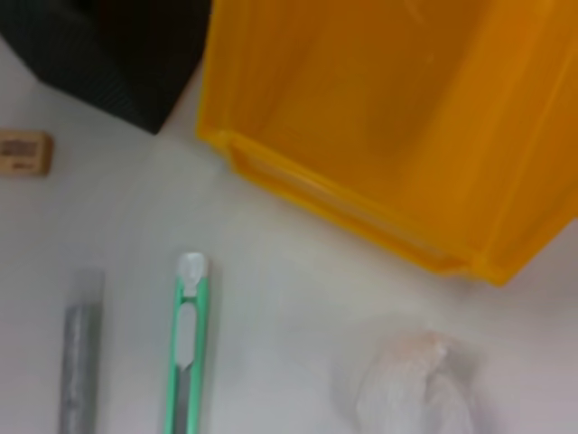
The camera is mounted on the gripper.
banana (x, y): Banana not visible.
